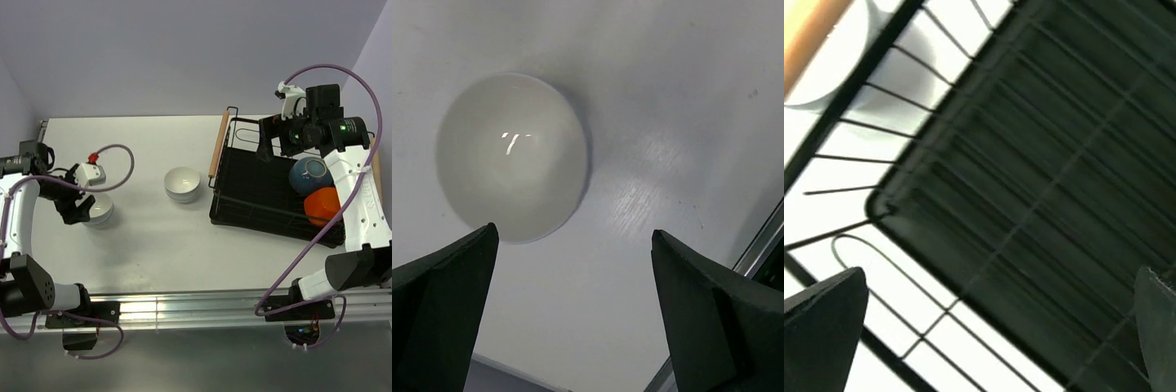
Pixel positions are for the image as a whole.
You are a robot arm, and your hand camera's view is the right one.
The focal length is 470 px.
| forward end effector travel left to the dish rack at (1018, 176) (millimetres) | 206 |
